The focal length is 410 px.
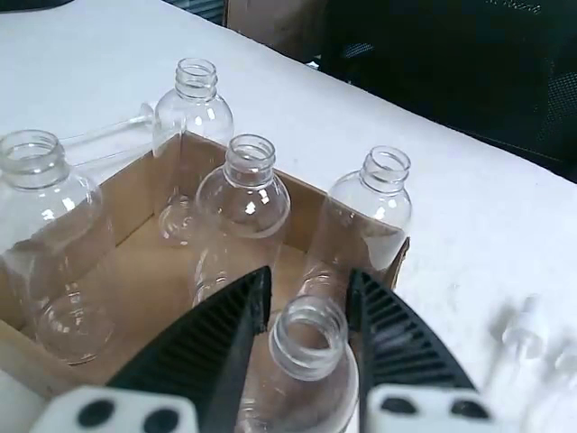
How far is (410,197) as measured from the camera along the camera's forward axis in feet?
1.18

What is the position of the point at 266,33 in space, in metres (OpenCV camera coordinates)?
(-0.094, -0.590, 1.315)

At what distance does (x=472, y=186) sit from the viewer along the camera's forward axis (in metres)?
0.39

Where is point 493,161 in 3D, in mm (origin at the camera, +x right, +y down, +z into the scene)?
(210, -58, 433)

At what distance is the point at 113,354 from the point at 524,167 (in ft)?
1.41

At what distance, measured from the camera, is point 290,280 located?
0.26 metres

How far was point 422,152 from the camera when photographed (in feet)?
1.36

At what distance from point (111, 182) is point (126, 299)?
0.07m

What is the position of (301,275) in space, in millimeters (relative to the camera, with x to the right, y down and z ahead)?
(4, 38, 264)

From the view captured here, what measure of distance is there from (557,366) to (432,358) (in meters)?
0.23

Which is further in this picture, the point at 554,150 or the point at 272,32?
the point at 272,32

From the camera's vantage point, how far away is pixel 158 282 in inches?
9.46

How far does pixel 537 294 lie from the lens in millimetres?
310

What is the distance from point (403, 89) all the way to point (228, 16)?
0.77 meters

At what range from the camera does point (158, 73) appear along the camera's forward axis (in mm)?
393

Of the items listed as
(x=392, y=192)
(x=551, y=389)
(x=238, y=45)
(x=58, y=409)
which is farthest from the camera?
(x=238, y=45)

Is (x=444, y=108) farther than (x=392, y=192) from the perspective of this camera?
Yes

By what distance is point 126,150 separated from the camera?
31.2cm

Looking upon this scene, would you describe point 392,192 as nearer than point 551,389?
Yes

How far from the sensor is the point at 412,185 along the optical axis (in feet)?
1.22

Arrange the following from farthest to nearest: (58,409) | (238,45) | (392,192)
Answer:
(238,45) > (392,192) > (58,409)

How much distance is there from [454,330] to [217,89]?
29.8 cm
